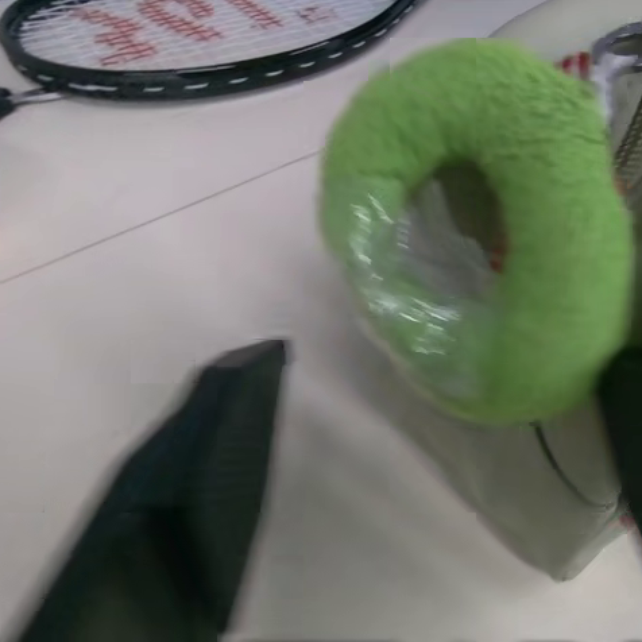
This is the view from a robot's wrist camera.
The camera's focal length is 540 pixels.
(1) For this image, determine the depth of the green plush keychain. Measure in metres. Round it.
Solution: 0.08
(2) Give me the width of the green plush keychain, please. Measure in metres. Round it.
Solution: 0.05
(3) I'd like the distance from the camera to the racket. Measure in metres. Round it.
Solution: 0.41
